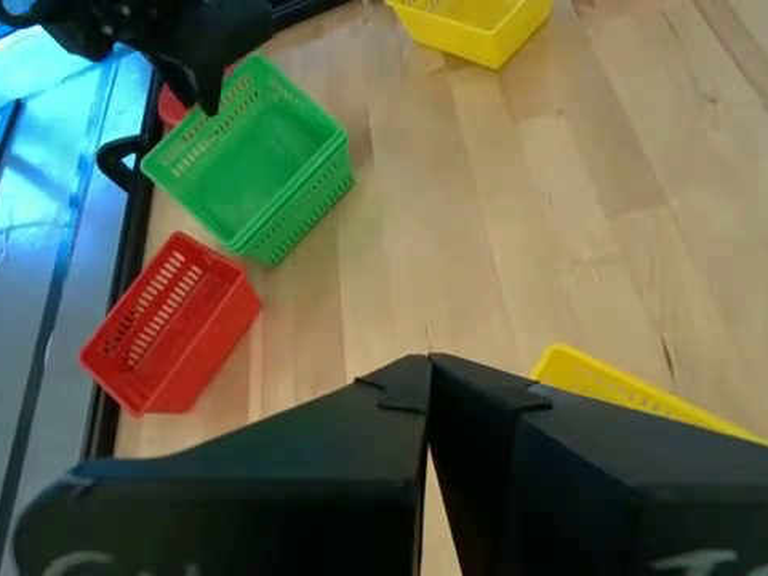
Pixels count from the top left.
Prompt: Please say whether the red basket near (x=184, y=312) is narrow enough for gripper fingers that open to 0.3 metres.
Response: Yep

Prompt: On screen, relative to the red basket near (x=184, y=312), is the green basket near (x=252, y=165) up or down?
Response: Up

